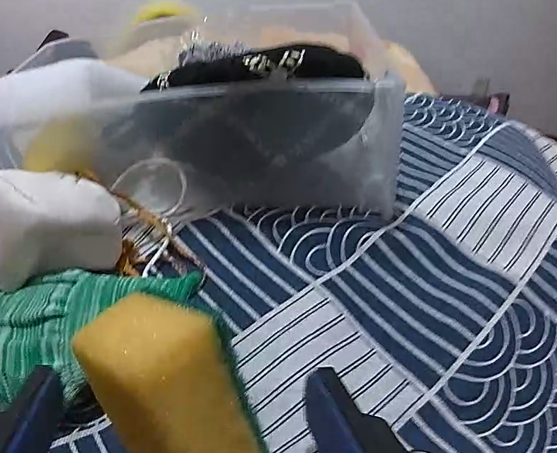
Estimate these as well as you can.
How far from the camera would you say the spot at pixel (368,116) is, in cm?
19.2 centimeters

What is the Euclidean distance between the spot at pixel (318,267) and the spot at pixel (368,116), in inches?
2.9 inches

